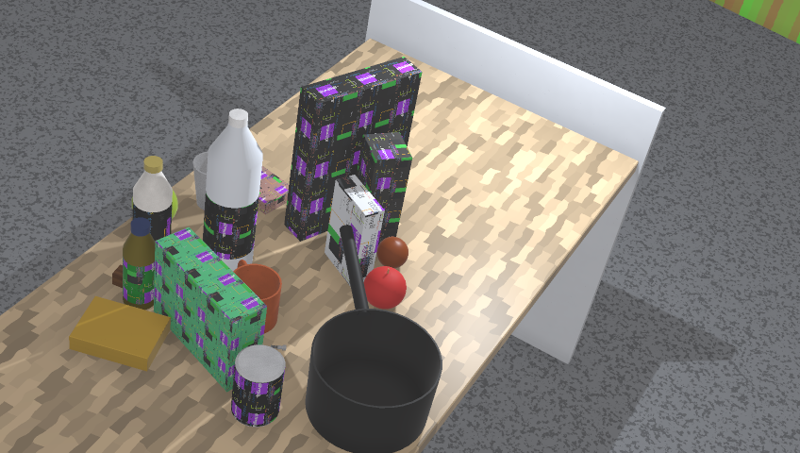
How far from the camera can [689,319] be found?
3.02 m

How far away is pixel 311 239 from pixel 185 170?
1.17m

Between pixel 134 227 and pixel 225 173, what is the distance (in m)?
0.17

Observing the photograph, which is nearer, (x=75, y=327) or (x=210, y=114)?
(x=75, y=327)

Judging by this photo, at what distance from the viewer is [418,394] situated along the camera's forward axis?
183.9cm

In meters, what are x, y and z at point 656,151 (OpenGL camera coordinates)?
(0.795, 0.233, -3.578)

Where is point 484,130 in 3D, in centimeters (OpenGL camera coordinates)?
(17.7, 20.1, -241.9)

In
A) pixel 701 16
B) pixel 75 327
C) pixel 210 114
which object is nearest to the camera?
pixel 75 327

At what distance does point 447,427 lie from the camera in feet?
8.59

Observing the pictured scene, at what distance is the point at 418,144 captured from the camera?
7.694ft

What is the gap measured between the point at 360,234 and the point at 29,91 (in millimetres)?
1760

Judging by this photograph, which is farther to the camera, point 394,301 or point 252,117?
point 252,117

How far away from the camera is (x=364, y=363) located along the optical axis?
1869 millimetres

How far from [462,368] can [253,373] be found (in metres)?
0.39

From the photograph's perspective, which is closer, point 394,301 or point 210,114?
point 394,301

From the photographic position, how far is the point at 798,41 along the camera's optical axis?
4243 mm

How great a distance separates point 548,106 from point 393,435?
3.276 feet

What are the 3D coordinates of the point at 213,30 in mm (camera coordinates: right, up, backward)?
(-598, 628, -3699)

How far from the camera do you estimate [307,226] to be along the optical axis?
205.4cm

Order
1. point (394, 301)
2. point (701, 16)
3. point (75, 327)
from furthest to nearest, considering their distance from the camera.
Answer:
point (701, 16), point (394, 301), point (75, 327)

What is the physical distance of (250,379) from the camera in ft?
5.49

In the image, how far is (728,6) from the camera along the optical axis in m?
4.36

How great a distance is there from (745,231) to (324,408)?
2.00 meters
